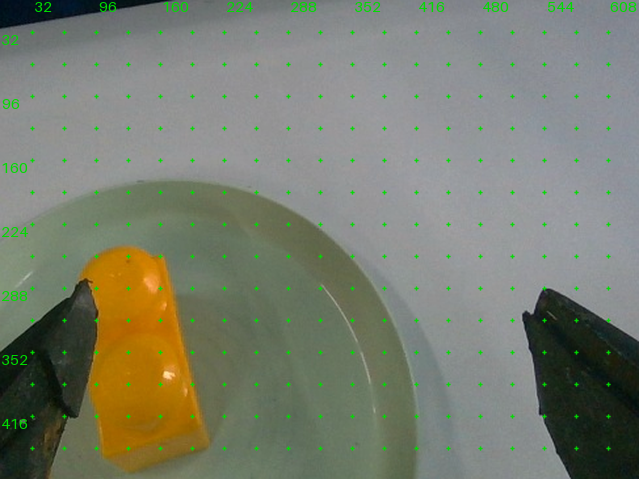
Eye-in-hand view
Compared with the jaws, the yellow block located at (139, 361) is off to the left.
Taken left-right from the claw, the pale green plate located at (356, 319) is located 3 centimetres right.
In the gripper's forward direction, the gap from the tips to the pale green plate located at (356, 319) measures 8 centimetres.
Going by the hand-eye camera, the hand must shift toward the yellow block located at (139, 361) down.
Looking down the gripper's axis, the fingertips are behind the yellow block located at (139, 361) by 3 centimetres.
